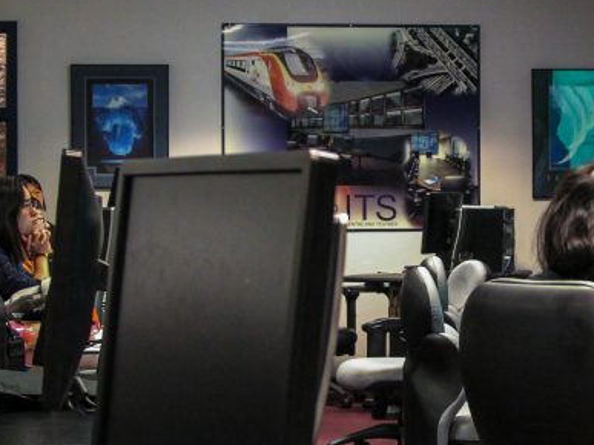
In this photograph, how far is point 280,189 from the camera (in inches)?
53.6

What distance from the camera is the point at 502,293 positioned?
2705mm

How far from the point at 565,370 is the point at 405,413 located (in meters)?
1.77

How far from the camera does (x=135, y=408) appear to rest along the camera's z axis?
1.61m

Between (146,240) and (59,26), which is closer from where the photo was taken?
(146,240)

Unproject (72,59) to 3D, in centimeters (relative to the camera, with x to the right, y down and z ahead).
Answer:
(-133, -98, 928)

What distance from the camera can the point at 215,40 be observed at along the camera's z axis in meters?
9.31

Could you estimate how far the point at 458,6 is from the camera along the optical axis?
933 centimetres

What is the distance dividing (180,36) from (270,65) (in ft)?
1.86

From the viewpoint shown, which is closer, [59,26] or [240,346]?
[240,346]

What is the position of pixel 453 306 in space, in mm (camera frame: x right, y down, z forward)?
(539, 288, 5247)

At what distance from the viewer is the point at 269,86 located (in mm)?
9354

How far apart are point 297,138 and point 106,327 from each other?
7720 millimetres

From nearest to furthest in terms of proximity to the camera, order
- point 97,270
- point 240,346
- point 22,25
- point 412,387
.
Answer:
point 240,346, point 97,270, point 412,387, point 22,25

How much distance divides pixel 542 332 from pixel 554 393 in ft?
0.37

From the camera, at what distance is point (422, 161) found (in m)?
9.34

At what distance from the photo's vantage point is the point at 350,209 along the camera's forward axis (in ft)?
30.8

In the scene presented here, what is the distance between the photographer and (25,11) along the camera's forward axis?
929cm

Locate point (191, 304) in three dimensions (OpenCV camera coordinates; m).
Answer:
(-0.10, 0.08, 1.52)

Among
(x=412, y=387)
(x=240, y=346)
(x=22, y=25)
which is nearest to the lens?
(x=240, y=346)

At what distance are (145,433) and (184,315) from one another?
139mm

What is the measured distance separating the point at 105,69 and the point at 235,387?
797cm

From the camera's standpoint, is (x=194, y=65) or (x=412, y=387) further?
(x=194, y=65)
